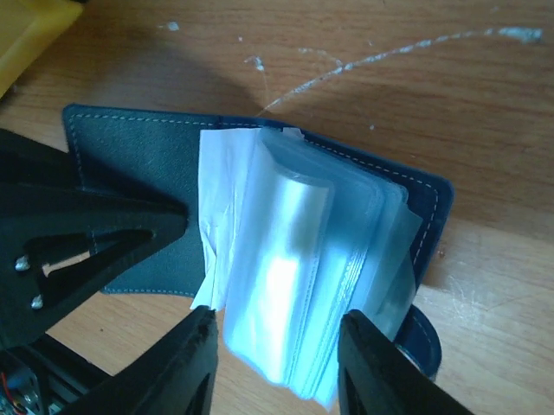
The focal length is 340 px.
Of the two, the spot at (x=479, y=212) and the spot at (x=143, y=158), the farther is the spot at (x=143, y=158).
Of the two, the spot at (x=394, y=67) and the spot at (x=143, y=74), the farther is the spot at (x=143, y=74).
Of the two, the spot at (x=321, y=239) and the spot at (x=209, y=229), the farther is the spot at (x=209, y=229).
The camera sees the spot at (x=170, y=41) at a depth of 16 centimetres.
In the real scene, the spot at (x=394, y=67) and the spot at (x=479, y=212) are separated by 6 centimetres, point to point.
